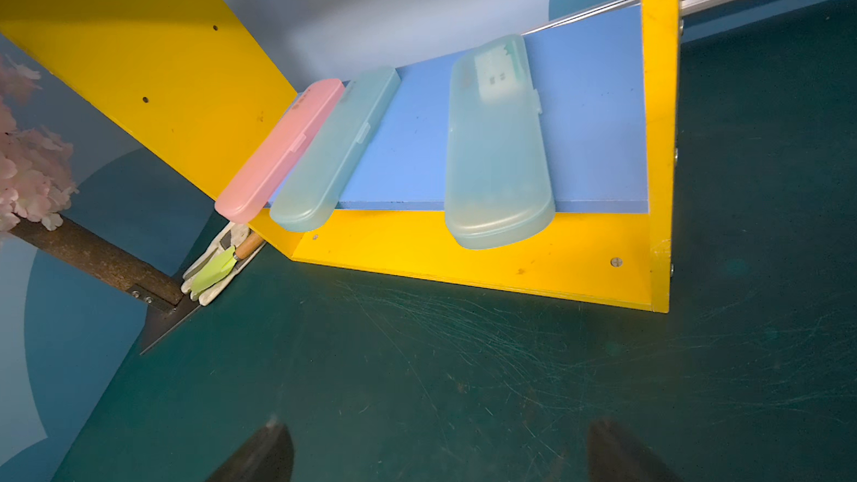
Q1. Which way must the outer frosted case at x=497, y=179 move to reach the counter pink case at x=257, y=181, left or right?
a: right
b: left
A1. b

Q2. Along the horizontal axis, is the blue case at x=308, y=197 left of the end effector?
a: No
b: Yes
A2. b

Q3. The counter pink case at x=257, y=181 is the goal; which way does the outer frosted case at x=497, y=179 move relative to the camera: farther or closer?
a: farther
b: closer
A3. a

